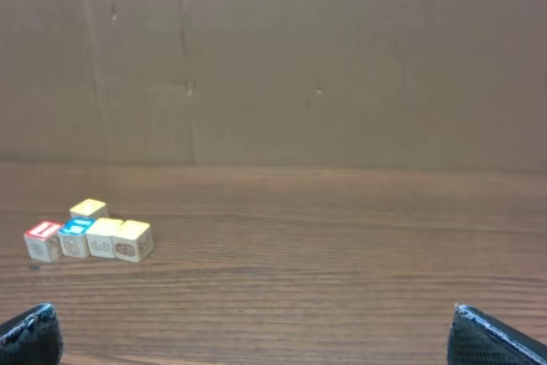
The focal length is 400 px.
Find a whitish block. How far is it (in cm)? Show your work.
Position in the image: (133, 238)
Edges: (133, 221), (133, 261)
Size in the image = 261 - 221 = 40 px
True size ≈ 4.2 cm
Depth = focal length * true size / size in the image = 400 * 4.2 / 40 = 42.0 cm
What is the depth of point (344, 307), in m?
0.36
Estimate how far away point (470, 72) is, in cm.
54.4
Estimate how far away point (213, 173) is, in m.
0.62
